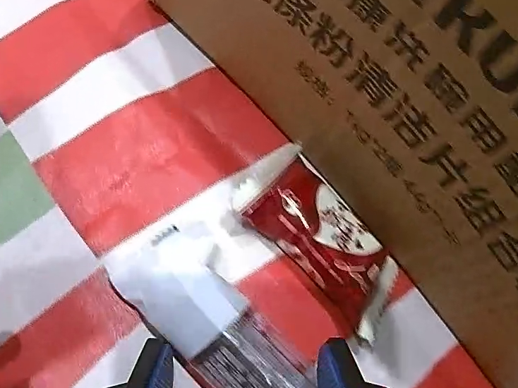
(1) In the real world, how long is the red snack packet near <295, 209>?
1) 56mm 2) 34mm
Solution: 1
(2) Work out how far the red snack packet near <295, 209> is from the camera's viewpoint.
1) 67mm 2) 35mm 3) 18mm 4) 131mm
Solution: 4
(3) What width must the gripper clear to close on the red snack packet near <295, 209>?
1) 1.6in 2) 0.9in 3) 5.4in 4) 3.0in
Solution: 2
